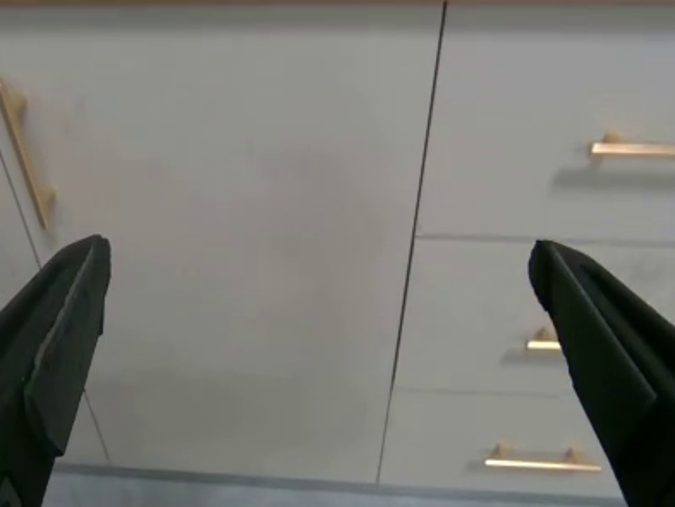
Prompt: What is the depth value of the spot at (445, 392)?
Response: Roughly 71.8 cm

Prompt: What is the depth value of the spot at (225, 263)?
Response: Roughly 58.3 cm

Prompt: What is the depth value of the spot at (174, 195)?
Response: Roughly 52.9 cm

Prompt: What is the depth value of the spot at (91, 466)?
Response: Roughly 88.5 cm

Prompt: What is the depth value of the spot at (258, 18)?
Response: Roughly 42.7 cm

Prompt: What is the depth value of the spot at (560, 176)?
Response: Roughly 52.3 cm

